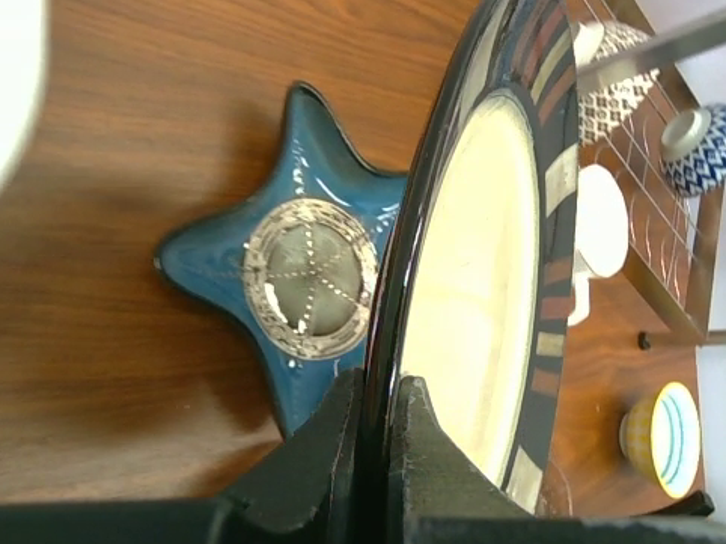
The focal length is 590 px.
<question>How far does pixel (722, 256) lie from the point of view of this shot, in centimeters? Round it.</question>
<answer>about 82 cm</answer>
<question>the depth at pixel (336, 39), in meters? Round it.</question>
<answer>about 0.43 m</answer>
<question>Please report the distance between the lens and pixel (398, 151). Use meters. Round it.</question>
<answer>about 0.46 m</answer>
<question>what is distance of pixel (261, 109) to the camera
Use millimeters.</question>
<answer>about 387 mm</answer>
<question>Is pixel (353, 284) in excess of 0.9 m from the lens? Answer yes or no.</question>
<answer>no</answer>
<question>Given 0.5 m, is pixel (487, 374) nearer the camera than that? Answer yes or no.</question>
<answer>yes</answer>
